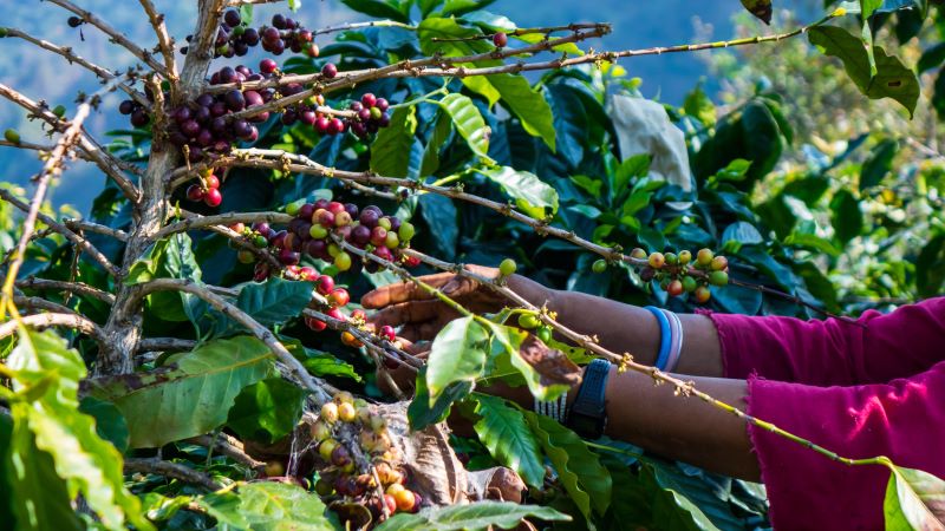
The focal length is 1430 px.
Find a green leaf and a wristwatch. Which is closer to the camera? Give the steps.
Green leaf: at (186, 391), depth ≈ 98.6 cm
Wristwatch: at (591, 401), depth ≈ 123.7 cm
Depths: 98.6 < 123.7
Closer to the camera: green leaf
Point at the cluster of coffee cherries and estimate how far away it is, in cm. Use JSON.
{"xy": [253, 37], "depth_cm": 117.1}
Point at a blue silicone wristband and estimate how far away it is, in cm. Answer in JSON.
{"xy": [662, 336], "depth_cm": 146.3}
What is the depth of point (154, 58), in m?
1.13
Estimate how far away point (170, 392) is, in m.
0.98
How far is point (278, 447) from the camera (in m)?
1.05
